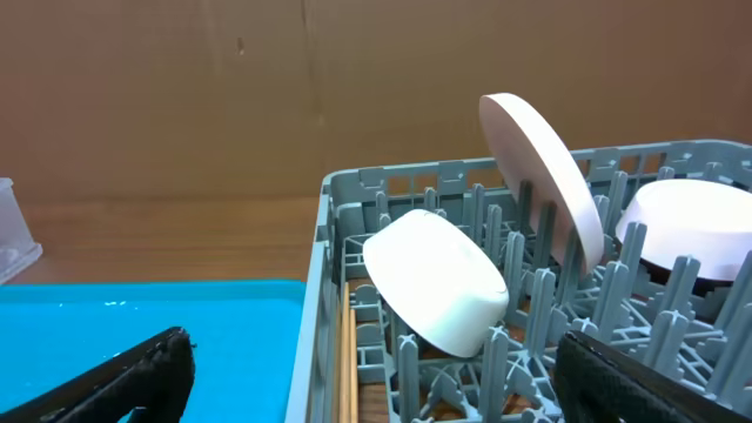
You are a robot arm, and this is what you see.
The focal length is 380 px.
Which way, and how far, should the hand shift sideways to be centered on the small white bowl @ (437, 280)? Best guess: 4.0 centimeters to the right.
After going 6.9 centimeters forward, am I still short of the small white bowl @ (437, 280)? Write 1 for yes and 0 for no. 1
